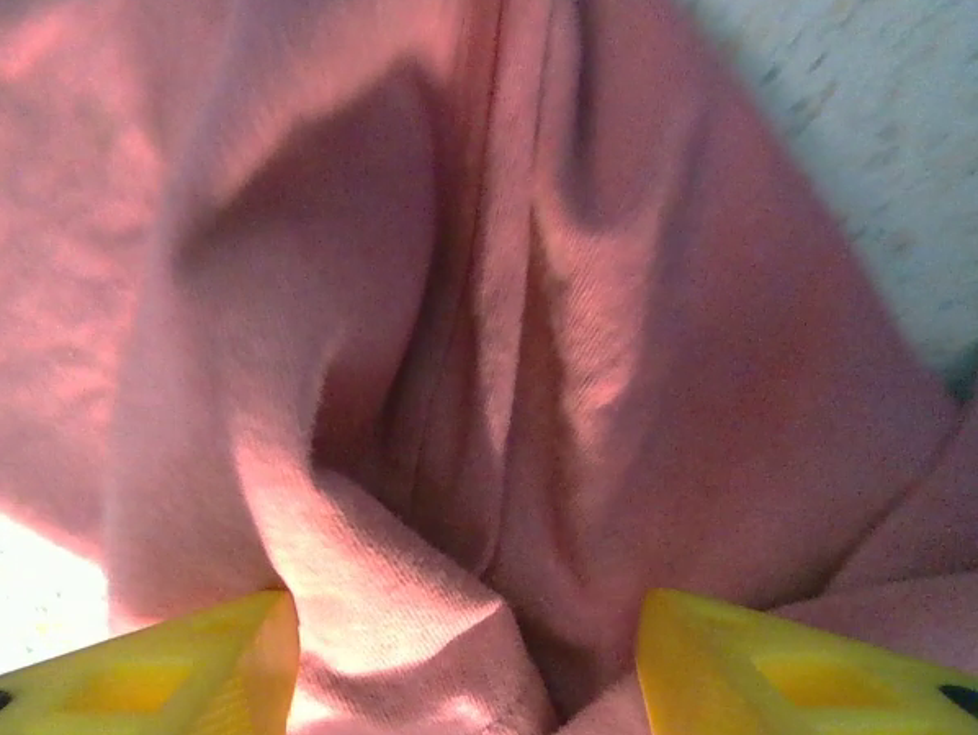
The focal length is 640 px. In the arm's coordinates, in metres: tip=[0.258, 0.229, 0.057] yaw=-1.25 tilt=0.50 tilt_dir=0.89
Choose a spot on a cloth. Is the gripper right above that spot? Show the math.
Cloth: at (434, 308)
Going straight down, the gripper lands at: (495, 580)
Error right in the picture ~ -0.016 m
Error up in the picture ~ 0.048 m
Picture right, in the arm's axes = (cos(yaw), sin(yaw)) = (cos(-1.25), sin(-1.25)) = (0.315, -0.949)
Picture up, in the arm's axes = (-sin(yaw), cos(yaw)) = (0.949, 0.315)
Move = error right * picture right + error up * picture up = -0.016 * (0.315, -0.949) + 0.048 * (0.949, 0.315) = (0.041, 0.030) m
New position = tip + move = (0.258, 0.229) + (0.041, 0.030) = (0.299, 0.259) m
Distance to move = sqrt(0.041**2 + 0.030**2) = 0.051 m
Lined up (within 0.02 m)? 0.051 >= 0.02, so no
